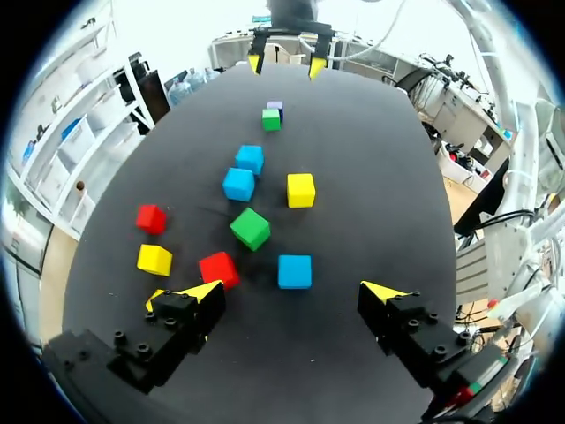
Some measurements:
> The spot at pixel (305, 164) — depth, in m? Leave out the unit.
0.275
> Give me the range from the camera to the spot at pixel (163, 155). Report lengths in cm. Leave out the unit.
28.6
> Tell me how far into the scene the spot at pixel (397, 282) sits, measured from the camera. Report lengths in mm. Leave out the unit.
192
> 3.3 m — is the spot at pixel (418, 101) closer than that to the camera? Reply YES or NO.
YES
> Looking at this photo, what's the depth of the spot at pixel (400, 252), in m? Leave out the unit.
0.211
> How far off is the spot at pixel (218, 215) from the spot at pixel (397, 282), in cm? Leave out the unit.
24.4
